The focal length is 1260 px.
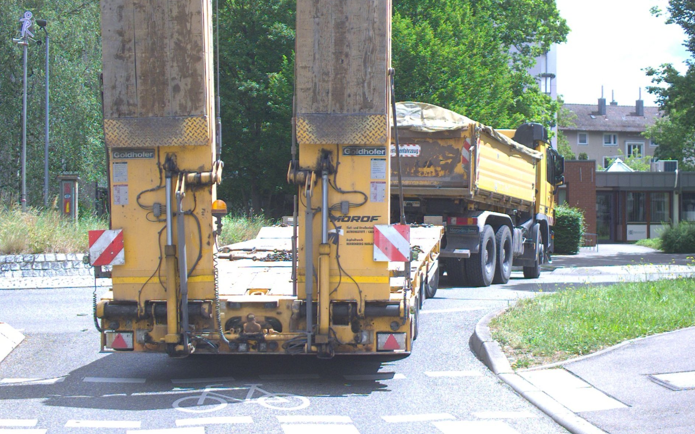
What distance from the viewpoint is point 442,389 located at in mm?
10202

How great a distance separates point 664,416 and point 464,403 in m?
1.56

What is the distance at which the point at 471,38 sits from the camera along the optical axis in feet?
131

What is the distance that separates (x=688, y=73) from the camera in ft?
141

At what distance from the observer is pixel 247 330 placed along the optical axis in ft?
32.8

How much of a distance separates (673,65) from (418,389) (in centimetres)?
3634

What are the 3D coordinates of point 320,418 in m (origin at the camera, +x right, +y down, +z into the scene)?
(-0.20, 1.46, 9.20)

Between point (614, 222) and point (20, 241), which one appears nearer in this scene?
point (20, 241)

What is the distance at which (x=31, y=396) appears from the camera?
9.70 meters

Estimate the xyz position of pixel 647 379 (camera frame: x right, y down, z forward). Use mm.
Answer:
(2412, 1301, 10168)

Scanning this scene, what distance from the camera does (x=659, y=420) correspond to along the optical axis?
8.49 m

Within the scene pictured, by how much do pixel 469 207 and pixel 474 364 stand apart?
9660mm

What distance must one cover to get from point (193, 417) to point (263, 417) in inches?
19.7

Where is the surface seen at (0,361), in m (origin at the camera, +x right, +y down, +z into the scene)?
(-3.08, 1.27, 11.20)

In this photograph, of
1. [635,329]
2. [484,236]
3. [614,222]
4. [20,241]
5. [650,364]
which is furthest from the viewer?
[614,222]

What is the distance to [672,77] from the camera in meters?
44.4

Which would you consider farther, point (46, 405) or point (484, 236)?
point (484, 236)

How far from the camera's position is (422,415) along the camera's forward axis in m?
9.10

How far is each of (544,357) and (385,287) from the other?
225 centimetres

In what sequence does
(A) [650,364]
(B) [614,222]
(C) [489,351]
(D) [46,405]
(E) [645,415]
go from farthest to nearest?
(B) [614,222] → (C) [489,351] → (A) [650,364] → (D) [46,405] → (E) [645,415]

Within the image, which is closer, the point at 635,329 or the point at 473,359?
the point at 473,359

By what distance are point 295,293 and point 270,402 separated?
1.09 metres

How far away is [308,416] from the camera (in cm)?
897
